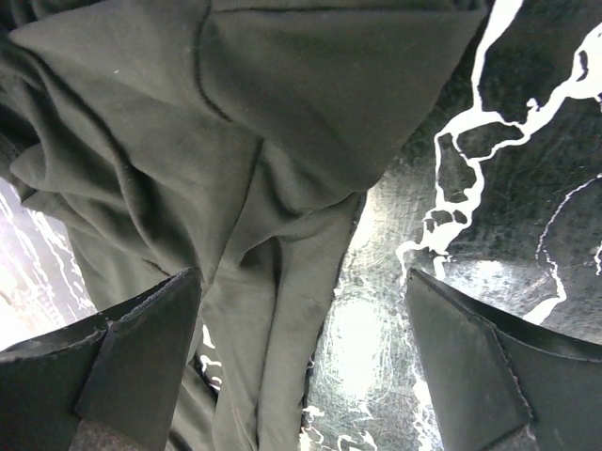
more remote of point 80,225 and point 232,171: point 80,225
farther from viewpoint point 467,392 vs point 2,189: point 2,189
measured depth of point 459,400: 9.8 centimetres
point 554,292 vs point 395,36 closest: point 395,36
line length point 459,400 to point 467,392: 0.6 centimetres
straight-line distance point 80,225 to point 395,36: 21.0 centimetres
